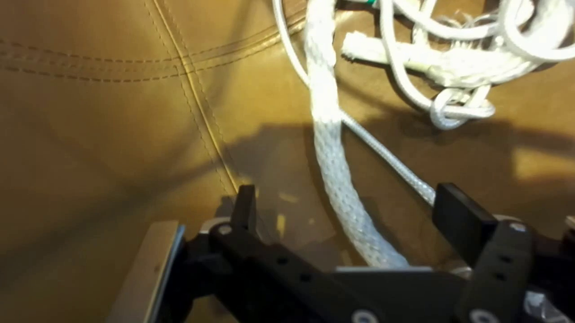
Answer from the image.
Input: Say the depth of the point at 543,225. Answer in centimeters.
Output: Estimated at 18.9 centimeters.
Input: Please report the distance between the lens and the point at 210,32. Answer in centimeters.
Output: 22.1 centimeters from the camera.
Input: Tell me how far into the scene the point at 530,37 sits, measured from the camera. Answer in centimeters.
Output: It's roughly 18.4 centimeters from the lens.
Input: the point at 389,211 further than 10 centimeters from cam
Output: Yes.
